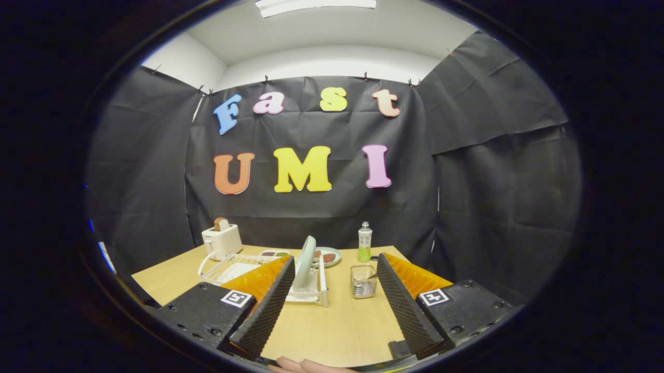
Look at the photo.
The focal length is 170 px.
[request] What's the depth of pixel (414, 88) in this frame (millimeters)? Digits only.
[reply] 1027
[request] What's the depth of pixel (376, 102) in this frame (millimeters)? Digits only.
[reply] 1033
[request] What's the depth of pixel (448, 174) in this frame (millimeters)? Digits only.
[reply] 843
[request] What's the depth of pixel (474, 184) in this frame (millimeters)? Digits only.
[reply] 628
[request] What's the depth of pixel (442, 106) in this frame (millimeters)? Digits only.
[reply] 787
